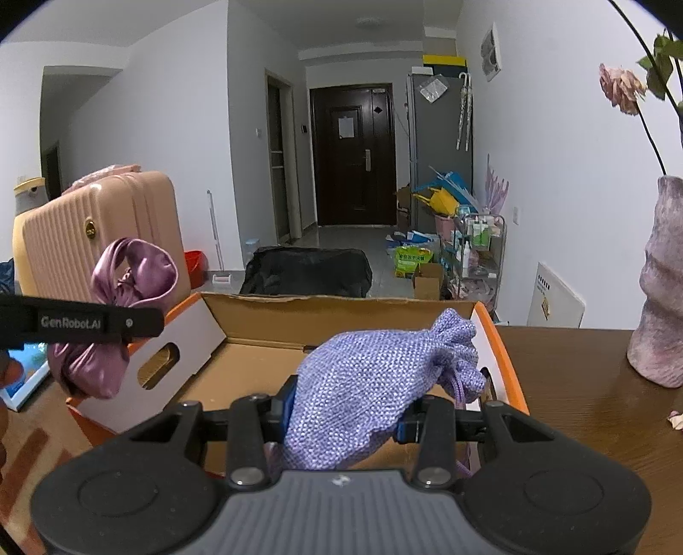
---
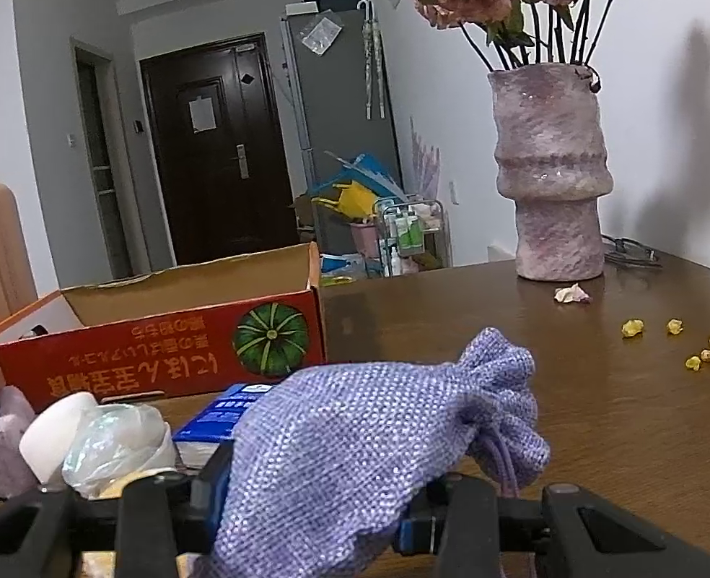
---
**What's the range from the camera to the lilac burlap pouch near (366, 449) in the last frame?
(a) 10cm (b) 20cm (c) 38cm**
(a) 10cm

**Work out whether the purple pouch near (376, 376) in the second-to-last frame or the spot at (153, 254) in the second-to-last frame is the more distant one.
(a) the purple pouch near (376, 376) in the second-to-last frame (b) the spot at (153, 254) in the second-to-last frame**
(b) the spot at (153, 254) in the second-to-last frame

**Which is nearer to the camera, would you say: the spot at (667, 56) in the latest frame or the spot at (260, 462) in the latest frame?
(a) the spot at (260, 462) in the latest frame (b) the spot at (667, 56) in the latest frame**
(a) the spot at (260, 462) in the latest frame

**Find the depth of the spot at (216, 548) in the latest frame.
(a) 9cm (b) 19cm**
(a) 9cm

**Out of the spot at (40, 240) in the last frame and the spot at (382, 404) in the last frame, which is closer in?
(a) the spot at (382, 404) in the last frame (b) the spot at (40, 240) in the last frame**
(a) the spot at (382, 404) in the last frame

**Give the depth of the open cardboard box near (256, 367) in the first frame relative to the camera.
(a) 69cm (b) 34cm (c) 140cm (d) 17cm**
(b) 34cm

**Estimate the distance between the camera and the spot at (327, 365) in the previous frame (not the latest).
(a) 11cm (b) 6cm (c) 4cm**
(a) 11cm

